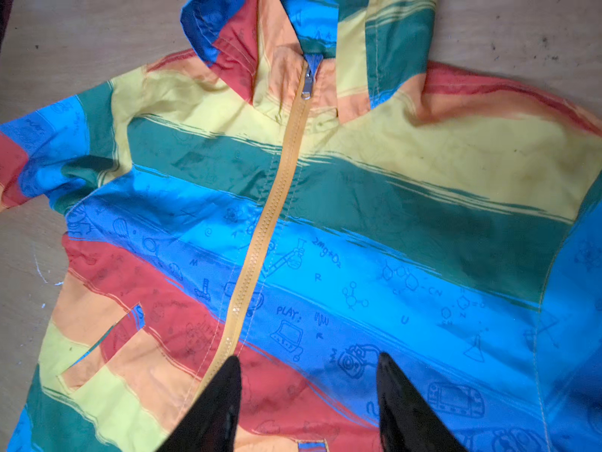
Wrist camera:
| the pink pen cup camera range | Not in frame. |
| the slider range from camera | 228 millimetres. |
